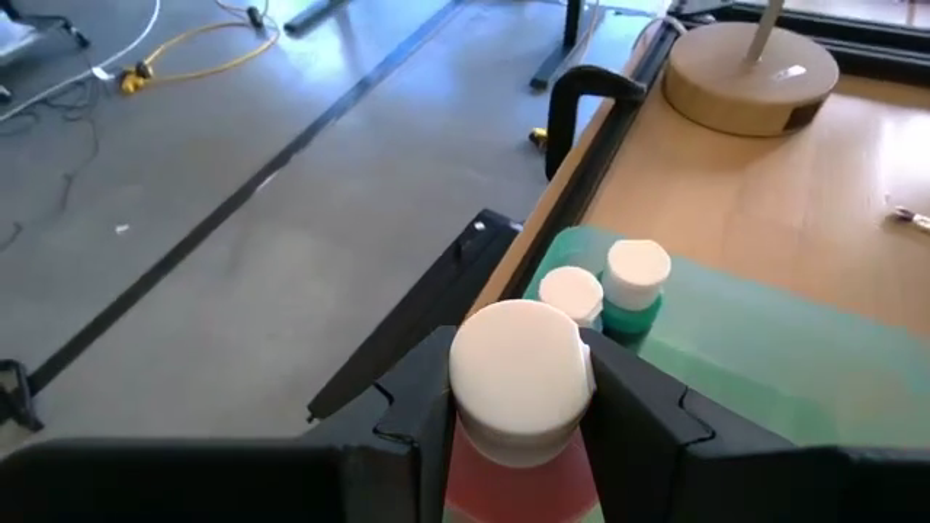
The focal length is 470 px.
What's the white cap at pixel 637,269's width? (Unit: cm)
Looks like 2.5 cm.
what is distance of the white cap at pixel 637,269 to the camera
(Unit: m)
Estimated at 0.204 m.
